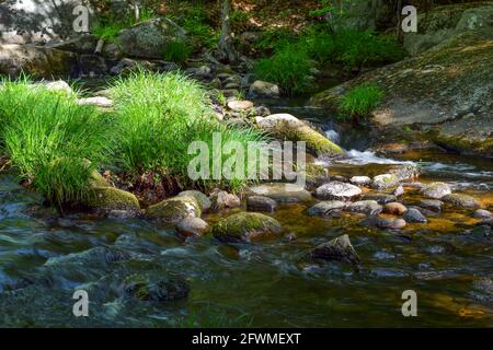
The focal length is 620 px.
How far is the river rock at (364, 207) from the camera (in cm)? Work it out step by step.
Opposite edges: (347, 207), (382, 207)
Physical span ≈ 36.1 cm
Span in pixels = 382 − 347 = 35 px
Distance = focal length × physical span / span in pixels = 620 × 36.1 / 35 = 639.5 cm
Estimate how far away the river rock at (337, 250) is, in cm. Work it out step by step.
Opposite edges: (310, 252), (360, 259)
Physical span ≈ 39.8 cm
Span in pixels = √((360 − 310)² + (259 − 252)²) = 50 px
Distance = focal length × physical span / span in pixels = 620 × 39.8 / 50 = 493.5 cm
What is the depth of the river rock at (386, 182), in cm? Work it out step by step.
Opposite edges: (370, 185), (398, 179)
Physical span ≈ 34.2 cm
Span in pixels = √((398 − 370)² + (185 − 179)²) = 29 px
Distance = focal length × physical span / span in pixels = 620 × 34.2 / 29 = 731.2 cm
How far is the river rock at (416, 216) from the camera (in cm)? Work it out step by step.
Opposite edges: (402, 215), (426, 218)
Physical span ≈ 23.2 cm
Span in pixels = √((426 − 402)² + (218 − 215)²) = 24 px
Distance = focal length × physical span / span in pixels = 620 × 23.2 / 24 = 599.3 cm
